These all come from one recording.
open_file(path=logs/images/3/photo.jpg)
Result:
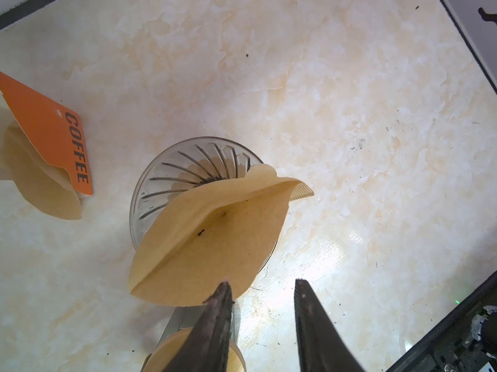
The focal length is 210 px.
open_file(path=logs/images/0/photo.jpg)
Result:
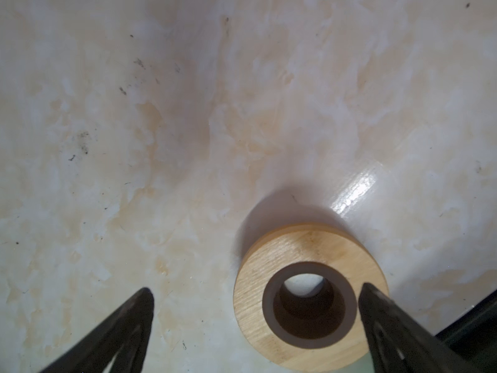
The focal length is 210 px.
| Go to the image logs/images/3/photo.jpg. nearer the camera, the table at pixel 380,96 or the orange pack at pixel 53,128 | the orange pack |
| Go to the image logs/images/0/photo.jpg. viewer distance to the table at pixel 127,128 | 15.7 centimeters |
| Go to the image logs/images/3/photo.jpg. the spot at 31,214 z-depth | 30.4 centimeters |
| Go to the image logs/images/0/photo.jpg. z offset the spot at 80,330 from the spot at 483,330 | 6.1 centimeters |
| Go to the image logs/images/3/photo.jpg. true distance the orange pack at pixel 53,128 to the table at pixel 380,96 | 44.7 centimeters |
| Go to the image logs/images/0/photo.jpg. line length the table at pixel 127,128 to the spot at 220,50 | 8.6 centimeters |
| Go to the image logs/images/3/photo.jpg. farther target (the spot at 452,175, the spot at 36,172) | the spot at 452,175 |
